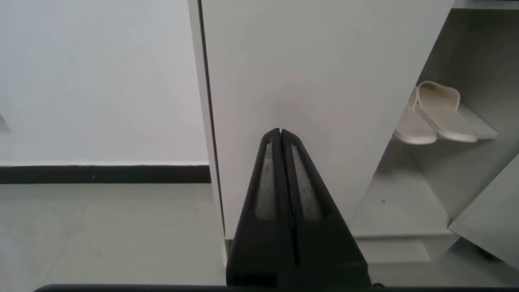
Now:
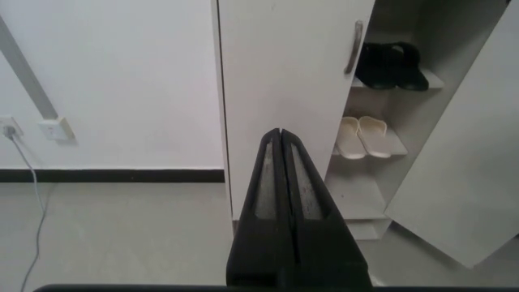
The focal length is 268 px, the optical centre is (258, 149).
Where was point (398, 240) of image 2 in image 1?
[459, 263]
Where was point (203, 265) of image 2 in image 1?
out of view
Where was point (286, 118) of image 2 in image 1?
[320, 57]
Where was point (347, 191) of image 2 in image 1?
[389, 195]
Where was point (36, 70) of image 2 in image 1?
out of view
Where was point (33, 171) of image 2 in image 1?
out of view
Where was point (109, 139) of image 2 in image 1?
[53, 123]
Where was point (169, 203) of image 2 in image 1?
[141, 211]
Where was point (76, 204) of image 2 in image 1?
[13, 214]
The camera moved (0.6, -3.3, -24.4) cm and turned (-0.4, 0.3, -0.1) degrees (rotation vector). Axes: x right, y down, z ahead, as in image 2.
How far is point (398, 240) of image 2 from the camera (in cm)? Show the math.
Match in image 1: (459, 263)
Lens distortion: small
With the camera's turn undone = (459, 263) rotated by (0.4, -0.3, 0.1) degrees = (456, 261)
Shift in x = 456 − 398 = 58 px
Pixels from centre = 456 − 258 = 198 px
Depth = (focal length × move right − pixels from centre × move ahead) / shift = (268 × 0.6 − 198 × (-24.4)) / 58 = (160.8 − (-4831.2)) / 58 = 4992 / 58 = 86.1 cm
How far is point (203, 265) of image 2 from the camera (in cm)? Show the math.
Match in image 1: out of view, so can't triangulate
Estimated depth ≈ 77.3 cm
